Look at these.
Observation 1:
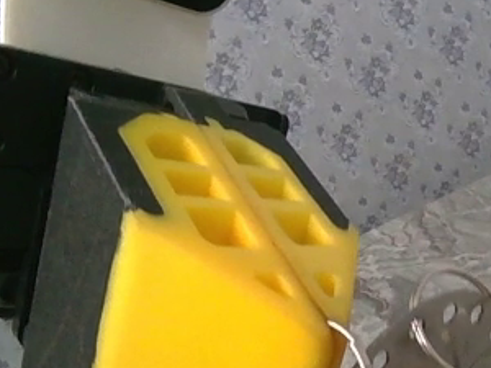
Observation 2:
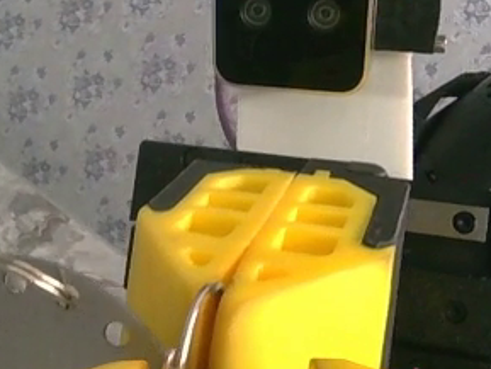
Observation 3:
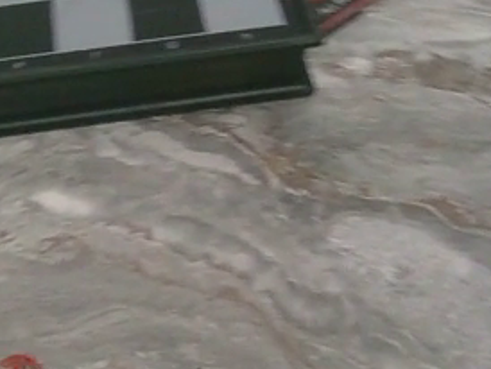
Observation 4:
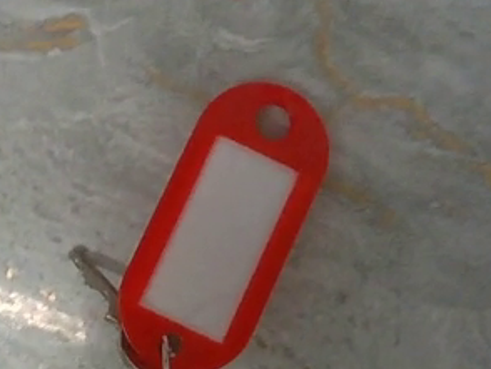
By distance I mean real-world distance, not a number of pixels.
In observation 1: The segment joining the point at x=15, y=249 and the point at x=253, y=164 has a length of 6 centimeters.
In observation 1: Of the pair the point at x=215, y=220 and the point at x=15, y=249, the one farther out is the point at x=15, y=249.
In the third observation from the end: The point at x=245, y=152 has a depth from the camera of 18 centimeters.
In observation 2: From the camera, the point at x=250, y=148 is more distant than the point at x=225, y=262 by 8 centimeters.
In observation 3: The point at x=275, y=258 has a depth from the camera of 35 centimeters.
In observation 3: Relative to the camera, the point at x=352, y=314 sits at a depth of 33 centimeters.
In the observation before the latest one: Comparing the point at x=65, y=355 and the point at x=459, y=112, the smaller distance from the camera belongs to the point at x=65, y=355.
